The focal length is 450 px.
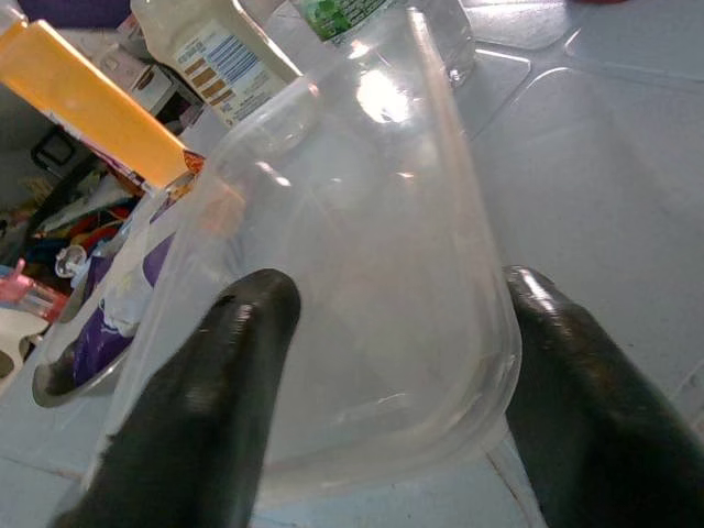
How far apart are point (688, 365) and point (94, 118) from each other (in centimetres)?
35.3

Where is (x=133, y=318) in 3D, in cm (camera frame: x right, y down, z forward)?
(-10.7, 3.0, 21.9)

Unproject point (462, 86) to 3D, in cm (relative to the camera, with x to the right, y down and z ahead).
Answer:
(4.9, -7.6, 19.9)

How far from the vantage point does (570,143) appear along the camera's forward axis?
0.481 ft

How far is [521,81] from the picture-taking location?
179 mm

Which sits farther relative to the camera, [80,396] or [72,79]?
[72,79]

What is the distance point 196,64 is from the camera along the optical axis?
240 mm

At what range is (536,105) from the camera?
168 mm

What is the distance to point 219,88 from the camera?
24.5 centimetres

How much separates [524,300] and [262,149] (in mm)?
171

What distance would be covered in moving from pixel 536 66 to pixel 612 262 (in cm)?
10.1

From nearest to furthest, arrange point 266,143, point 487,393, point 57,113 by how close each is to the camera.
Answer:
point 487,393
point 266,143
point 57,113

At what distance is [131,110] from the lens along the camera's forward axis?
0.332 meters

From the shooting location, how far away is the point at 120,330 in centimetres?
22.7

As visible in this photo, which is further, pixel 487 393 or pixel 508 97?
pixel 508 97

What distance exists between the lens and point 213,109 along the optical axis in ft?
0.829

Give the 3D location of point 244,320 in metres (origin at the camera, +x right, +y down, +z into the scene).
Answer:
(-0.018, 0.011, 0.076)

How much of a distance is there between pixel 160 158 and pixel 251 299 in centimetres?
30.0

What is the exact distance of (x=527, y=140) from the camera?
15.9 centimetres

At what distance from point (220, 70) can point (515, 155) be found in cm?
16.6

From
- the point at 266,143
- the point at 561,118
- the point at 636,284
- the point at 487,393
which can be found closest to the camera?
the point at 487,393

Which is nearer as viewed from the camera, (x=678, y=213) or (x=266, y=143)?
(x=678, y=213)

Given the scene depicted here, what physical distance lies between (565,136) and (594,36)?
0.169 feet
